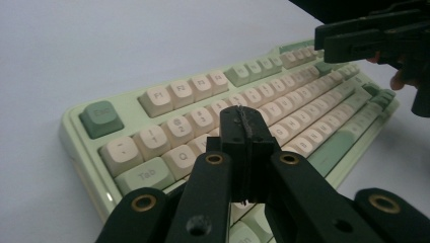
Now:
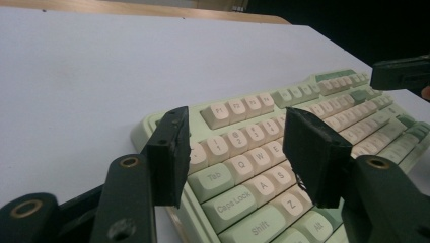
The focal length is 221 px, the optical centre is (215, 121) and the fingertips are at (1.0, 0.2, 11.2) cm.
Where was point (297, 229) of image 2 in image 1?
[245, 224]
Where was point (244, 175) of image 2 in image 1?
[186, 168]
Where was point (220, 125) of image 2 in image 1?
[161, 111]
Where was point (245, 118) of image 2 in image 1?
[194, 101]
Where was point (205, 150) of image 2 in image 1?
[137, 144]
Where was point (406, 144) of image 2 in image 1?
[369, 114]
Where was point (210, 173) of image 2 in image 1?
[142, 171]
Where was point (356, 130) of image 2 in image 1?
[319, 103]
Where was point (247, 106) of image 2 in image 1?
[195, 88]
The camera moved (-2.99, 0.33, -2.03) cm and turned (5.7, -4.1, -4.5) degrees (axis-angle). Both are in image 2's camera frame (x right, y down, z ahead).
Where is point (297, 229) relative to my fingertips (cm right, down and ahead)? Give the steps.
Match in image 1: (245, 224)
Lens distortion: small
Without the rotation = (245, 224) rotated by (-5.7, 4.1, 4.5) degrees = (254, 256)
Parallax in x = 254 − 297 = -43 px
Pixels from centre = 254 − 215 = 39 px
Depth = (focal length × move right − pixels from centre × move ahead) ÷ parallax = (221 × (-2.99) − 39 × (-2.03)) ÷ (-43) = (-660.79 − (-79.17)) ÷ (-43) = -581.62 ÷ (-43) = 13.5 cm
Right of the camera = (x − centre x) × depth ÷ focal length = (297 − 215) × 13.5 ÷ 221 = 5.0 cm
Down from the camera = (y − centre y) × depth ÷ focal length = (229 − 121) × 13.5 ÷ 221 = 6.6 cm
Offset = (right, down, depth) − fingertips = (5.0, 6.6, 13.5) − (1.0, 0.2, 11.2) = (4.0, 6.4, 2.3) cm
Would the fingertips close on that exact spot? no
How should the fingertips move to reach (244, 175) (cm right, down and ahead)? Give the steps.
Match in image 1: (186, 168)
Lens distortion: small
Without the rotation = (186, 168) rotated by (-5.7, 4.1, 4.5) degrees = (197, 189)
Parallax in x = 197 − 244 = -47 px
Pixels from centre = 197 − 215 = -18 px
Depth = (focal length × move right − pixels from centre × move ahead) ÷ parallax = (221 × (-2.99) − (-18) × (-2.03)) ÷ (-47) = (-660.79 − 36.54) ÷ (-47) = -697.33 ÷ (-47) = 14.8 cm
Right of the camera = (x − centre x) × depth ÷ focal length = (244 − 215) × 14.8 ÷ 221 = 1.9 cm
Down from the camera = (y − centre y) × depth ÷ focal length = (175 − 121) × 14.8 ÷ 221 = 3.6 cm
Offset = (right, down, depth) − fingertips = (1.9, 3.6, 14.8) − (1.0, 0.2, 11.2) = (0.9, 3.4, 3.6) cm
Would the fingertips close on that exact spot? no
